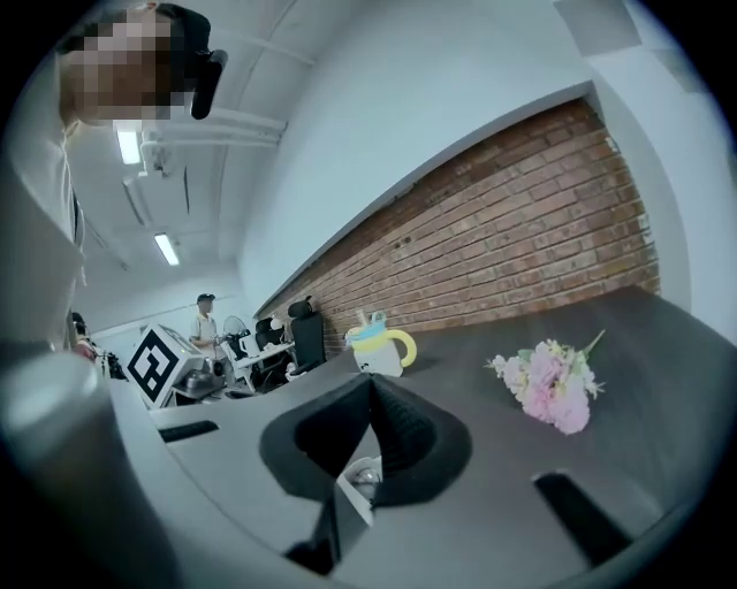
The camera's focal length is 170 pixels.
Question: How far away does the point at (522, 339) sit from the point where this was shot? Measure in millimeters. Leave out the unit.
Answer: 355

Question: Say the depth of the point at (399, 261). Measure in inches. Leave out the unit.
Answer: 37

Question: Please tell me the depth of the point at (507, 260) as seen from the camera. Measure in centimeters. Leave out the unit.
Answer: 58

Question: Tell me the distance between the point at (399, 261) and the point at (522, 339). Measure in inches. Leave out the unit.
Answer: 27

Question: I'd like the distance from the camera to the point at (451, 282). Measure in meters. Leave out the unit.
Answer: 0.76

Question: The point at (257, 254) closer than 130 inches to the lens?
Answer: Yes

